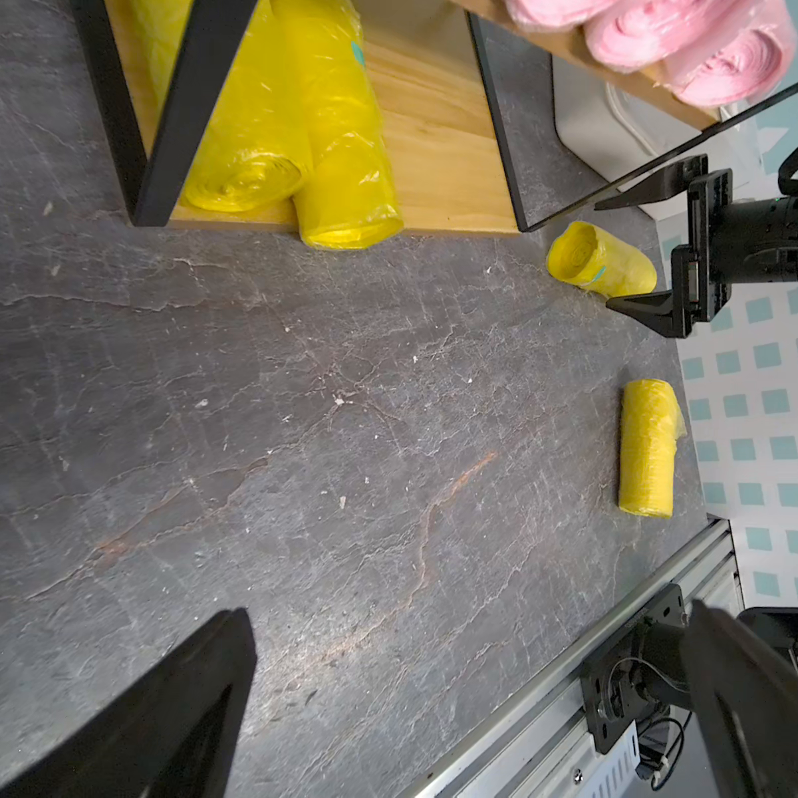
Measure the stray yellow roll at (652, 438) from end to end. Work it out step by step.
Real size ≈ 12.5 cm
Edges: (650, 515), (655, 380)
Size in the image = √((655 - 650)² + (515 - 380)²) = 135 px
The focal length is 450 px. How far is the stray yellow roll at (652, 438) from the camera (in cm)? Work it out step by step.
Depth = focal length × real size / size in the image = 450 × 12.5 / 135 = 41.7 cm
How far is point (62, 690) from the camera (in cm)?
16.7
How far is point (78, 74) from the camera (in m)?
0.198
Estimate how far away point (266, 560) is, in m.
0.222
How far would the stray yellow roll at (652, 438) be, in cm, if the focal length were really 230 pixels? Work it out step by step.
Depth = focal length × real size / size in the image = 230 × 12.5 / 135 = 21.3 cm
